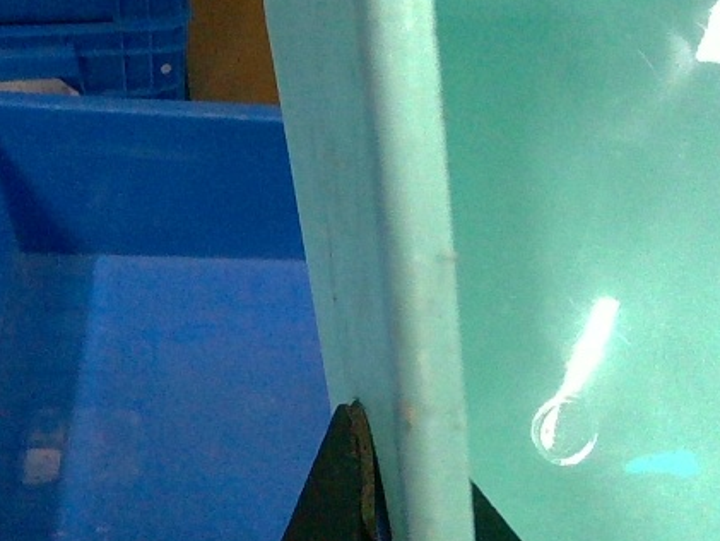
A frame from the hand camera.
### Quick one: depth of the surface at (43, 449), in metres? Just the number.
0.505

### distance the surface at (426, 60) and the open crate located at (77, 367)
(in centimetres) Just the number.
55.3

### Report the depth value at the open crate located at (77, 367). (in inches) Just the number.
21.6

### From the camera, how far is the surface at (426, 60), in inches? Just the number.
2.3

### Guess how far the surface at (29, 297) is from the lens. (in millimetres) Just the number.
581

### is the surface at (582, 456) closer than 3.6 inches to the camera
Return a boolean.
false

